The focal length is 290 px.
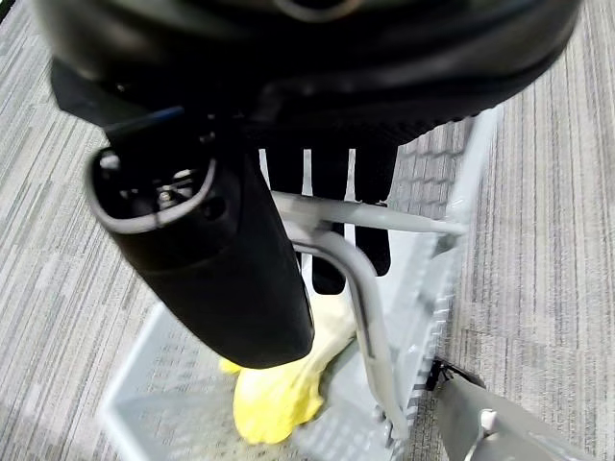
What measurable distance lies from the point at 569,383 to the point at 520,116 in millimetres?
534

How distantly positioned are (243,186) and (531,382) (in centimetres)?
62.9

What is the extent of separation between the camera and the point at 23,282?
2.904ft

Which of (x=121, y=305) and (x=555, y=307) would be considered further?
(x=121, y=305)

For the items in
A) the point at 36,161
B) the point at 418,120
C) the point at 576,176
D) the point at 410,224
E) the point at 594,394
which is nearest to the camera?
the point at 418,120

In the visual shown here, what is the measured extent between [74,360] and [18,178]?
795 millimetres

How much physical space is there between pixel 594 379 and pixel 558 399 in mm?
65

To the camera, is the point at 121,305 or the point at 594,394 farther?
the point at 121,305

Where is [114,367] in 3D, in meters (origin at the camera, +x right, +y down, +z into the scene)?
(-0.467, 0.315, 0.707)

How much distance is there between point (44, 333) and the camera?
79.8cm

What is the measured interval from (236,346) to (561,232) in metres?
0.69

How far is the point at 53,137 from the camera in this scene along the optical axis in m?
1.10

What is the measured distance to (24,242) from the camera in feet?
3.10

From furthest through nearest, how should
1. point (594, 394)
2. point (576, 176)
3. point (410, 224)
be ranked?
point (576, 176)
point (594, 394)
point (410, 224)

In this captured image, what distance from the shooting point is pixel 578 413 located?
45.1cm

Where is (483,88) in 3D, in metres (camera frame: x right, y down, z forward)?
(0.032, -0.027, 0.053)

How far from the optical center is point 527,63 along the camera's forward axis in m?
0.05

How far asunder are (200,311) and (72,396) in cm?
92.9

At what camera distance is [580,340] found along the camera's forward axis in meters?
0.48

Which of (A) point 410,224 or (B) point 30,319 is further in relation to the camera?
(B) point 30,319

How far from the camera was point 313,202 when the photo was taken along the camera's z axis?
4.25 inches

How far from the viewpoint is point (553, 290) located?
0.52m

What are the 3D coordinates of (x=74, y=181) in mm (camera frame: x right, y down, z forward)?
(-785, -193, 983)
